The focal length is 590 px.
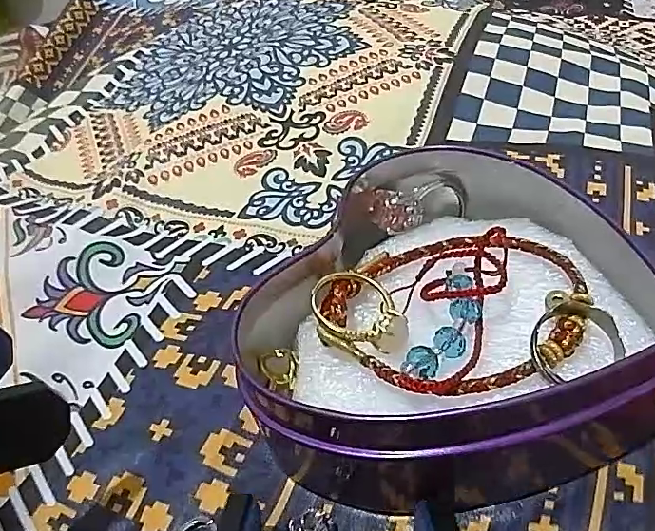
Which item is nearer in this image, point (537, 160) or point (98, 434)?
point (98, 434)

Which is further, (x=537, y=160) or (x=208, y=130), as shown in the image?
(x=208, y=130)

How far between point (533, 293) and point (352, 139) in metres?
0.12

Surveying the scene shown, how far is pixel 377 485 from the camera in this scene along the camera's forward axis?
0.11 metres

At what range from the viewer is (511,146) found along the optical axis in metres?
0.21

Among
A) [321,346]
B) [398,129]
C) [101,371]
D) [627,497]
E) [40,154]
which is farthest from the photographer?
[40,154]

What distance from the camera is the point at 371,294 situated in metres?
0.14

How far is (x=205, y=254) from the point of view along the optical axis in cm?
20.2

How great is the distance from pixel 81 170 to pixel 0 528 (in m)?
0.17

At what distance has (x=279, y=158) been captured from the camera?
0.23 m

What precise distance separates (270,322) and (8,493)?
8.4 cm

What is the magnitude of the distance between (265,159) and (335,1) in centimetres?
13.3

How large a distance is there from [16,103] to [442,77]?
1.200ft

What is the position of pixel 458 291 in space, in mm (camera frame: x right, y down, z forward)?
(32, 6, 140)

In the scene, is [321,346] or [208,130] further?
[208,130]

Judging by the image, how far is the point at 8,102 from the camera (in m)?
0.43

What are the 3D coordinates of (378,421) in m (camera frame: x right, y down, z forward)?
(0.009, 0.028, 0.104)

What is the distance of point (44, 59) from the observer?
45.4 centimetres

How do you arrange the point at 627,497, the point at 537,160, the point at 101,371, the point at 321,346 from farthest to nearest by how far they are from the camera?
the point at 537,160 → the point at 101,371 → the point at 321,346 → the point at 627,497

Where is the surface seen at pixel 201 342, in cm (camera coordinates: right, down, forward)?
(-3.7, 2.2, 17.0)

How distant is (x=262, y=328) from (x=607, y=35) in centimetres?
45.5

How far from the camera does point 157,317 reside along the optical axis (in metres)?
0.18

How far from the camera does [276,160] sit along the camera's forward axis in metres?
0.23
